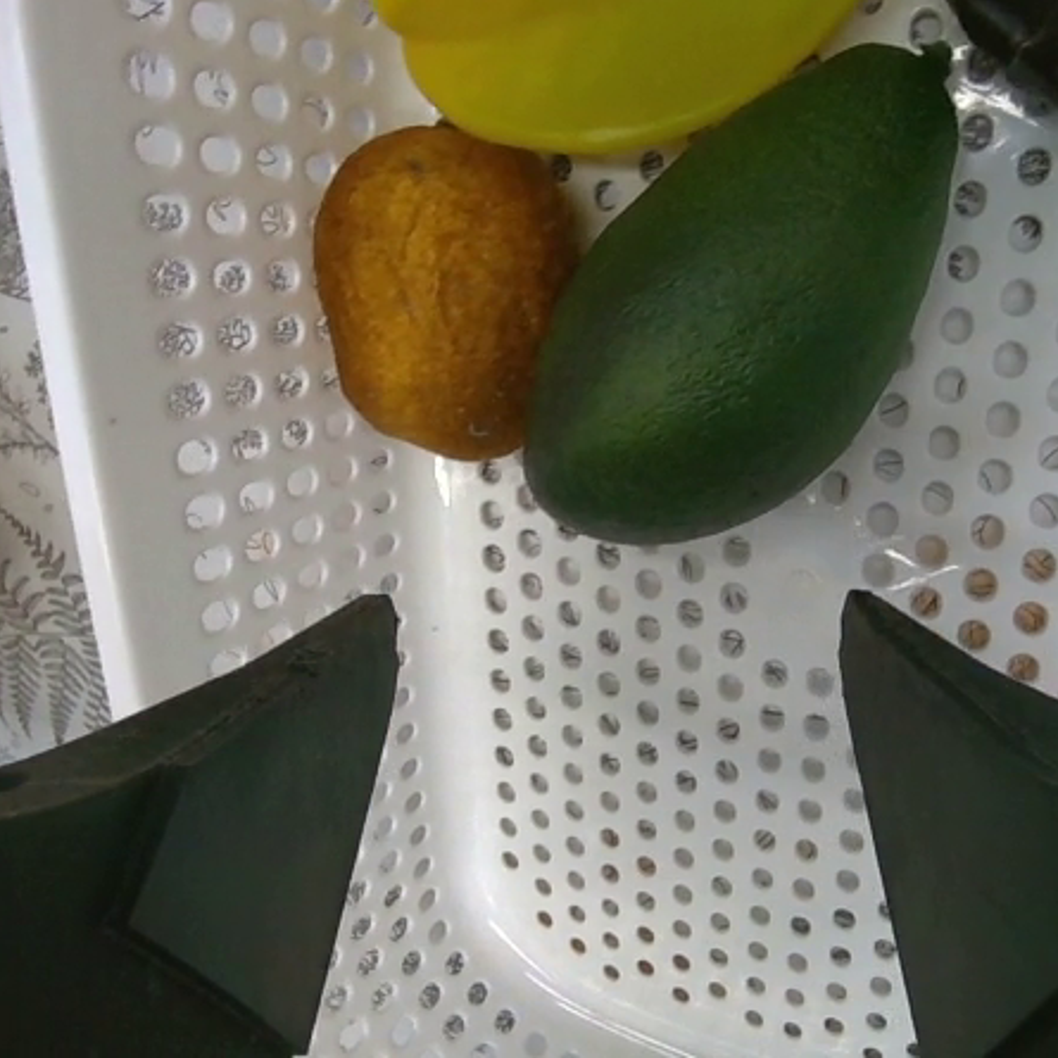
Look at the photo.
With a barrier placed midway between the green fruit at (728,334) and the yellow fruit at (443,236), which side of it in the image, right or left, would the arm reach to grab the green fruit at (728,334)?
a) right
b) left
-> a) right
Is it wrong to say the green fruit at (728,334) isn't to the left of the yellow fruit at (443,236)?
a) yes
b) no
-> b) no
